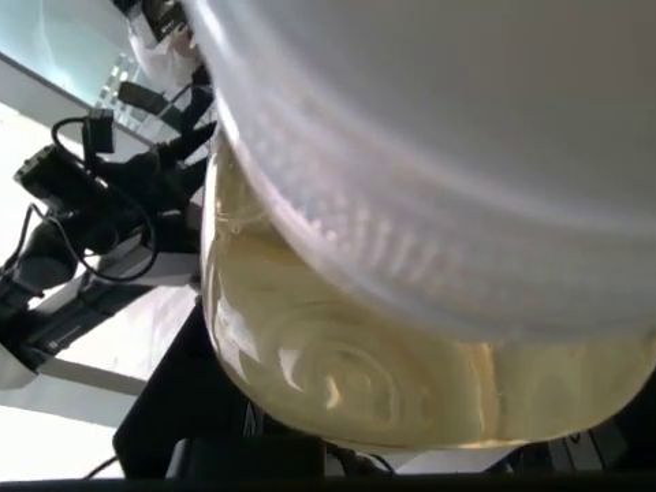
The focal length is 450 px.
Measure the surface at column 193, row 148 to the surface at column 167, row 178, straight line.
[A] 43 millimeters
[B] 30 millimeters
[A]
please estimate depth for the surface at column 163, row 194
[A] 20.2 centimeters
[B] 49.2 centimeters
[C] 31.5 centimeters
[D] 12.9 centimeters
[B]
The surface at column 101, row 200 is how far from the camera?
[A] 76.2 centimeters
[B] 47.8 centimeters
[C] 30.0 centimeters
[B]
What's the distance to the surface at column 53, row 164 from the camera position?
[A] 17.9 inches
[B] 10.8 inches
[A]
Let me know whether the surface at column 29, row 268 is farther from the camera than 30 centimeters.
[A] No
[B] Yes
[B]
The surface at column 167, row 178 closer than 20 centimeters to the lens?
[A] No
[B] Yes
[A]
